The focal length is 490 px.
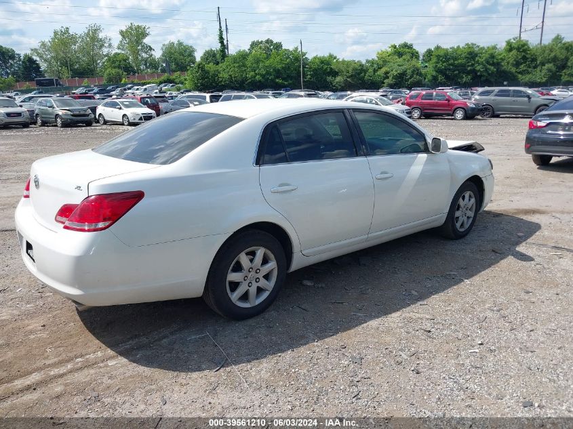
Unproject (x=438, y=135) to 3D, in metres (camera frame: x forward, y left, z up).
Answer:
(18.88, -5.83, 3.05)

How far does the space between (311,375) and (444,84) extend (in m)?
65.8

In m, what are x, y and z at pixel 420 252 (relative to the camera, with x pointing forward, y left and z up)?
(5.46, -1.48, -0.42)

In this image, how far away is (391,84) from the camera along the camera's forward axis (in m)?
62.4

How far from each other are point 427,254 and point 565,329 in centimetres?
181

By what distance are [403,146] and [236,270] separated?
2299 mm

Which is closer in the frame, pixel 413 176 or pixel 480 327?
pixel 480 327

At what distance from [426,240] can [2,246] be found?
500cm

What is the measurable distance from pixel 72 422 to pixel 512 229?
5.50 metres

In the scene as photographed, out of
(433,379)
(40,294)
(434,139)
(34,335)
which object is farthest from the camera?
(434,139)

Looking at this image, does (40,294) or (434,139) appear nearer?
(40,294)

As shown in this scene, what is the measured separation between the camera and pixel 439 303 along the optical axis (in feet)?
13.8

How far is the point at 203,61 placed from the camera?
6022cm

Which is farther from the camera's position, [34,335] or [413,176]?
[413,176]

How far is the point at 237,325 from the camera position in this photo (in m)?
3.85

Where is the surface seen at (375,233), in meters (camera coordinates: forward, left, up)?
(4.72, -0.85, -0.18)

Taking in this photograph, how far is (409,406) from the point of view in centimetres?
289

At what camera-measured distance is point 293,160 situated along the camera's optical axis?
4.07m

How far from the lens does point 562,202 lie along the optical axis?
25.5 ft

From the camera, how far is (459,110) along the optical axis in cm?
2714

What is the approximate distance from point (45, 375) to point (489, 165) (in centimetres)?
524

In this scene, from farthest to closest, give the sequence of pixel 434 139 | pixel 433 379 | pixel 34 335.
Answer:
pixel 434 139 > pixel 34 335 > pixel 433 379

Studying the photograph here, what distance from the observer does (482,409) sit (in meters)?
2.86
